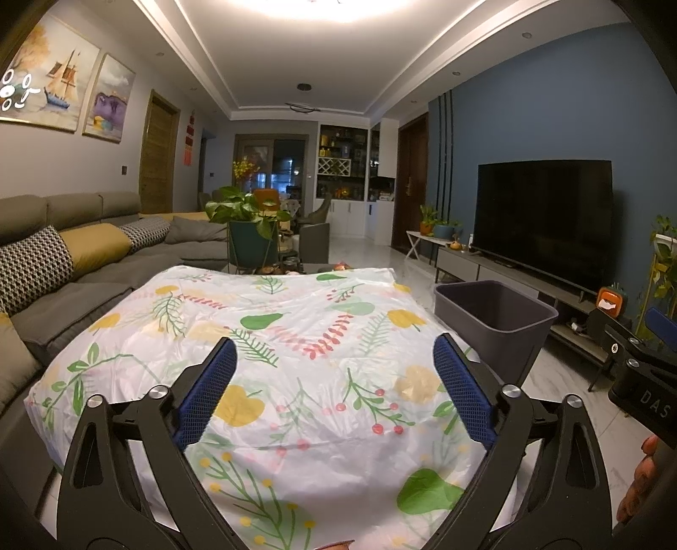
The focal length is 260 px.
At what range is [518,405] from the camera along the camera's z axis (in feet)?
0.197

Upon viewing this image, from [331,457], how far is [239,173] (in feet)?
13.070

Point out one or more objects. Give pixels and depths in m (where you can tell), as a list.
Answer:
- tablecloth (322, 372): 0.330 m
- sofa (106, 271)

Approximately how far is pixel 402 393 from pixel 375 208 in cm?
474.8

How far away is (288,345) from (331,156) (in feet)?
16.761

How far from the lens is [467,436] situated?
0.752 ft

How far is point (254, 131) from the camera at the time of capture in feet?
14.801

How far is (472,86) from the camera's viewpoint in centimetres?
208.1

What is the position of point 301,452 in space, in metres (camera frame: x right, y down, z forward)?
(-0.036, 0.186, 0.215)

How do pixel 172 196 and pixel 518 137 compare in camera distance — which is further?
pixel 172 196

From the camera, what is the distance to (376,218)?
4759 millimetres

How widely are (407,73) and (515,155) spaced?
1.927 m

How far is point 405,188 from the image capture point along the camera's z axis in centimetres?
424.1

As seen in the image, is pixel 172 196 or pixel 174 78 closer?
pixel 174 78

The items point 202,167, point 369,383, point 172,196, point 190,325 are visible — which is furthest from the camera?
point 202,167

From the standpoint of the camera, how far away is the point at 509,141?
1753 mm

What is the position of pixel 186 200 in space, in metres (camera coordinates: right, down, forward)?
(-2.451, -1.151, 3.604)

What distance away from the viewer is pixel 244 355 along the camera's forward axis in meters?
0.349
